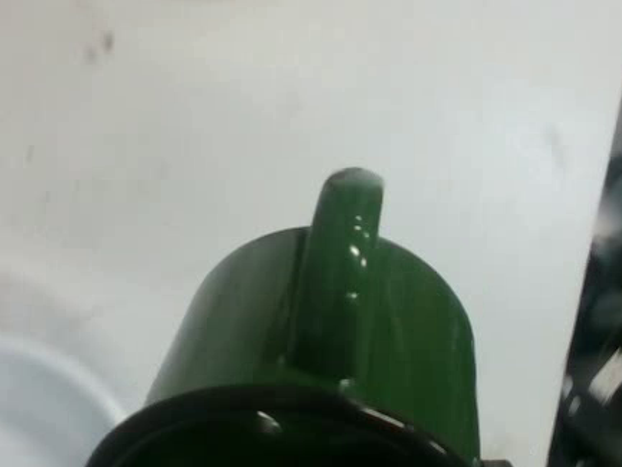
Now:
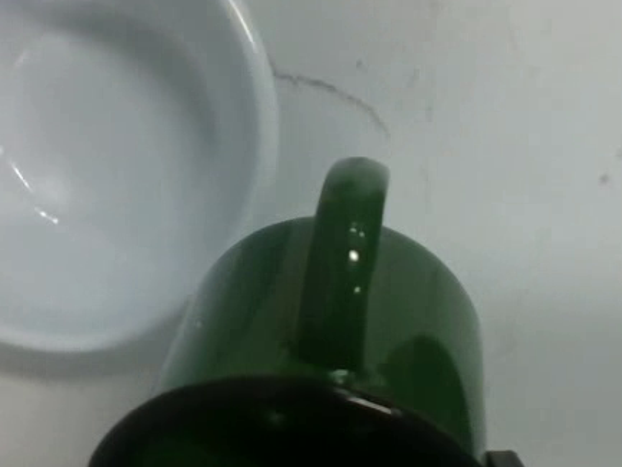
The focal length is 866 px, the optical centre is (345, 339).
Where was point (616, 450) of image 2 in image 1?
out of view
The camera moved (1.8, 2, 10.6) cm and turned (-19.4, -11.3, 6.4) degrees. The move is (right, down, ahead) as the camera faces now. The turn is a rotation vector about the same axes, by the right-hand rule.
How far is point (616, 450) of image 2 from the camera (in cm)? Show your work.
Match in image 1: out of view, so can't triangulate
Depth by eye ≈ 37.3 cm
